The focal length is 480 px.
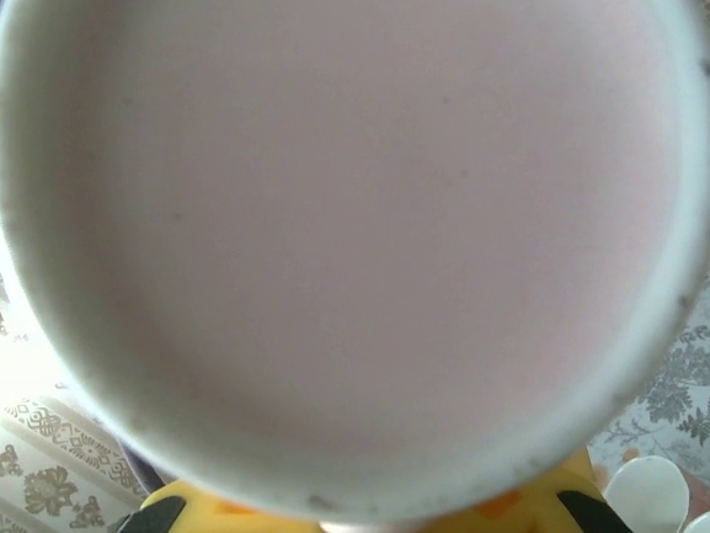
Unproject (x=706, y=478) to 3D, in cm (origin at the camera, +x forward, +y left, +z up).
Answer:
(46.8, -34.7, -20.9)

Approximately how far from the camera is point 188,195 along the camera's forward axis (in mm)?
55

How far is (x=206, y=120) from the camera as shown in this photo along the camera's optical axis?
0.06 metres

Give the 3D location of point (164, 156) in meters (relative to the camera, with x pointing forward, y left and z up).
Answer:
(0.055, 0.022, 0.013)

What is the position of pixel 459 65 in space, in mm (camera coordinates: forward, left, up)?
(56, -12, 24)

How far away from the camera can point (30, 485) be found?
0.69 meters

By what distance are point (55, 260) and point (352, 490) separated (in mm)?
40

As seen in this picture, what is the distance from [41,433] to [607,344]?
835mm

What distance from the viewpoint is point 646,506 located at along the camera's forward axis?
15.49 inches

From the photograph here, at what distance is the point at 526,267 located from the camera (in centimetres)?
5.4

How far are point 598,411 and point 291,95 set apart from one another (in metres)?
0.05

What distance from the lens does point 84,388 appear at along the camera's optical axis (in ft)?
0.16

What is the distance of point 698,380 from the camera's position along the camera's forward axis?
0.54 meters

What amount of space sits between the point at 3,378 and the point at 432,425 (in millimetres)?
834

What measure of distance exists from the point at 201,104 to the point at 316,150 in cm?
1.5

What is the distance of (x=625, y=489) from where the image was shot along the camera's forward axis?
0.41m

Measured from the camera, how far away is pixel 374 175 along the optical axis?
0.06m

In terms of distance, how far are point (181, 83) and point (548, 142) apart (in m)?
0.04
